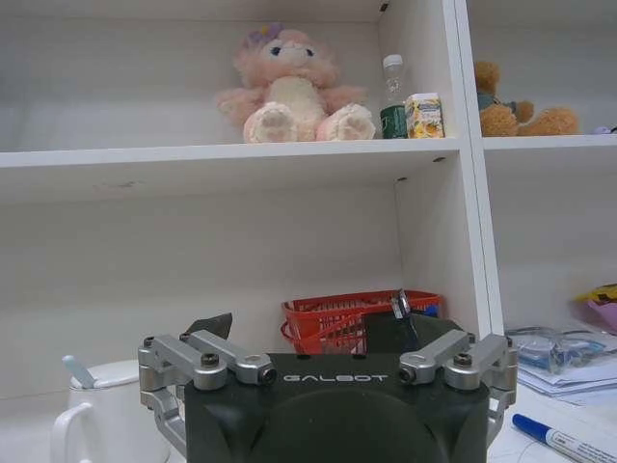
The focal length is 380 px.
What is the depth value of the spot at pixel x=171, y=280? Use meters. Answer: About 0.683 m.
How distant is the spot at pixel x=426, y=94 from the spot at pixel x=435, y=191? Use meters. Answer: About 0.151 m.
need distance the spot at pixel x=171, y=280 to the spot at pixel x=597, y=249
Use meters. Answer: About 0.905 m.
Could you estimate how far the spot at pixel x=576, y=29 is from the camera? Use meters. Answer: About 0.857 m.
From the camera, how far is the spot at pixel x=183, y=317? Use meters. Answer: About 0.682 m.
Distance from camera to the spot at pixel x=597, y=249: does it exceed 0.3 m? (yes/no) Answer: Yes.
